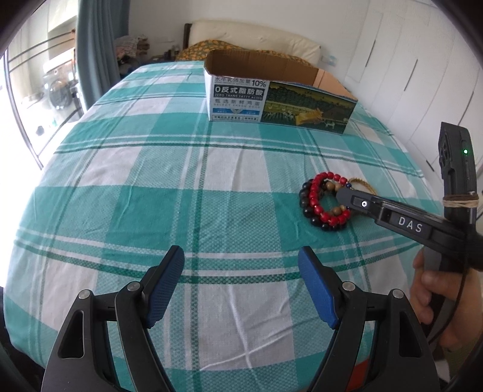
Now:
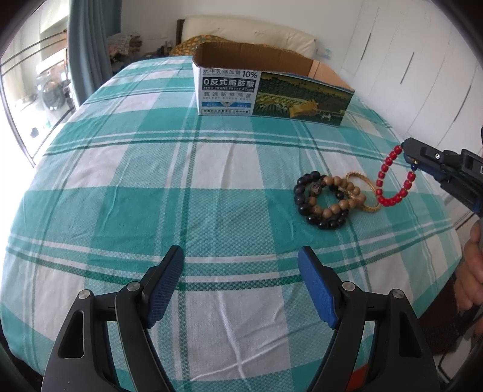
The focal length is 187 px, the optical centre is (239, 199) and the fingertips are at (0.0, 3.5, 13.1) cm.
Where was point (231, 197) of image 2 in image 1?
[241, 198]
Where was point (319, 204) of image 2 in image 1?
[322, 207]
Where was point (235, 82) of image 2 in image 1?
[245, 91]
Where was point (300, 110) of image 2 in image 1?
[306, 118]
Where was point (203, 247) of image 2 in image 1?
[215, 244]
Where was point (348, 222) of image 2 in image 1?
[349, 224]
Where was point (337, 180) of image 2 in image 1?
[339, 185]
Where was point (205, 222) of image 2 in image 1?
[217, 221]
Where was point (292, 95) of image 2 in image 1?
[298, 104]
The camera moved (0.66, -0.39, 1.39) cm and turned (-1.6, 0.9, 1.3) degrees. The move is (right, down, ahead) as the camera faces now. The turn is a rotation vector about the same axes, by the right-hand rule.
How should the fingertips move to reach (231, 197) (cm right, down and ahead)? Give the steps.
Same point in image 1: (241, 198)
Lens distortion: small
With the camera's turn undone = (241, 198) rotated by (1.6, -0.9, -1.3) degrees = (238, 193)
Parallax in x = 238 − 231 = 7 px, too small to triangulate
Depth ≈ 18.1 cm
Right of the camera = (x − centre x) × depth / focal length = (231 − 239) × 18.1 / 187 = -0.8 cm
Down from the camera = (y − centre y) × depth / focal length = (197 − 199) × 18.1 / 187 = -0.2 cm
From the fingertips = (right, down, depth) − fingertips = (-0.8, -0.2, 18.1) − (0.0, 3.5, 13.1) = (-0.8, -3.7, 5.0) cm
Between the fingers? no
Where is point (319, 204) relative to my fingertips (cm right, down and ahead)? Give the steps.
Same point in image 1: (322, 207)
Lens distortion: small
With the camera's turn undone = (322, 207) rotated by (1.6, -0.9, -1.3) degrees = (319, 200)
Parallax in y = 200 − 204 = -4 px, too small to triangulate
Depth ≈ 19.0 cm
Right of the camera ≈ 8.7 cm
Down from the camera ≈ 0.6 cm
From the fingertips = (right, down, depth) − fingertips = (8.7, 0.6, 19.0) − (0.0, 3.5, 13.1) = (8.7, -2.9, 5.9) cm
Between the fingers? no
